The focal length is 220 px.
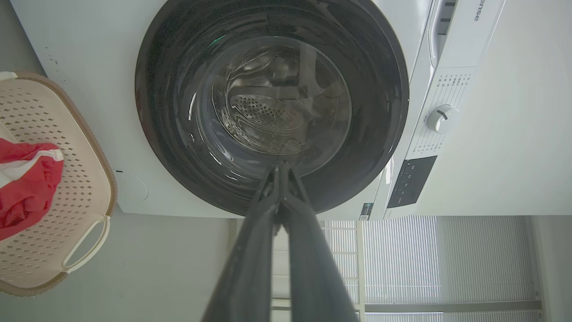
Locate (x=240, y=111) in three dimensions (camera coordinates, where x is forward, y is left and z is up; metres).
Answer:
(0.493, 0.102, 0.112)

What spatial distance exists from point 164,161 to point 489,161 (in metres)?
0.77

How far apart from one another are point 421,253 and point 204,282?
5.211ft

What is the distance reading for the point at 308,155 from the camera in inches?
20.47

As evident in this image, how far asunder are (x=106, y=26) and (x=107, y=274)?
25.37 inches

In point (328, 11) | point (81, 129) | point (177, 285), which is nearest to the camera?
point (328, 11)

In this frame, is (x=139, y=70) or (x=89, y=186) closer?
(x=139, y=70)

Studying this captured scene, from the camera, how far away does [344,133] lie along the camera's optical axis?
0.46m

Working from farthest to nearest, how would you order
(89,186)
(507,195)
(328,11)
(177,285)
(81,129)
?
(177,285) > (507,195) > (89,186) > (81,129) > (328,11)

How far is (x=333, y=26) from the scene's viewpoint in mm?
331

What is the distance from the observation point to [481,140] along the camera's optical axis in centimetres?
49.7

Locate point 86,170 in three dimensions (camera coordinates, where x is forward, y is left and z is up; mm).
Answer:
(429, 401, -20)

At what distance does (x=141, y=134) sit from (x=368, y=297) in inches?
78.77

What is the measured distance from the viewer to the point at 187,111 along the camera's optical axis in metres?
0.43

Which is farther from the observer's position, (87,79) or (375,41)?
(87,79)

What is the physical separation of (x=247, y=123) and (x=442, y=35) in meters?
0.40

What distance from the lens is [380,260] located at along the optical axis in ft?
6.02

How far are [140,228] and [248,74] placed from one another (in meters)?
0.67

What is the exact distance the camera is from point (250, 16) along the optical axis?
0.33 m

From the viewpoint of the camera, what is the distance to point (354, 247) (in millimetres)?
1862

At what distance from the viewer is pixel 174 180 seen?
54.7 cm

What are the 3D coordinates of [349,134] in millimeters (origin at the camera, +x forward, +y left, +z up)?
(453, -129, 55)

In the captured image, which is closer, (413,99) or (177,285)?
(413,99)
